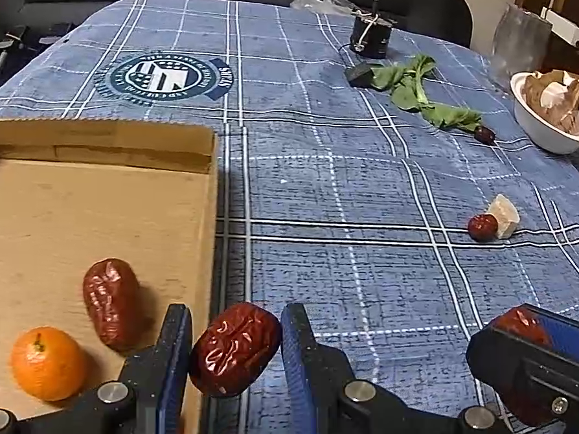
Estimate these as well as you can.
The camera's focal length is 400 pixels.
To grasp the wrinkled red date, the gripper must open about 0.020 m.
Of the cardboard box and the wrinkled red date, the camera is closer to the wrinkled red date.
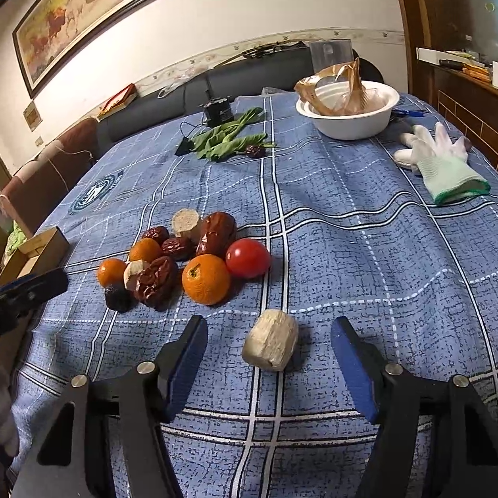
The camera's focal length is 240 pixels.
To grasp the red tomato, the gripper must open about 0.032 m.
